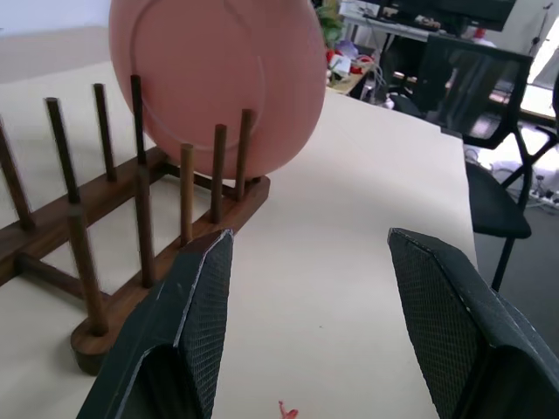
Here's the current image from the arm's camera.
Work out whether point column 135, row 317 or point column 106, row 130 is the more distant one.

Point column 106, row 130.

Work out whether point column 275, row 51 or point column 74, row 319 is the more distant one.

Point column 275, row 51.

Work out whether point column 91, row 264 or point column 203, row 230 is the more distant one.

Point column 203, row 230.

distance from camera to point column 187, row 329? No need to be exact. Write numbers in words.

Six centimetres.

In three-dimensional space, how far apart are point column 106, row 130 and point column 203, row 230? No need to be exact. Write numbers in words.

Eleven centimetres.

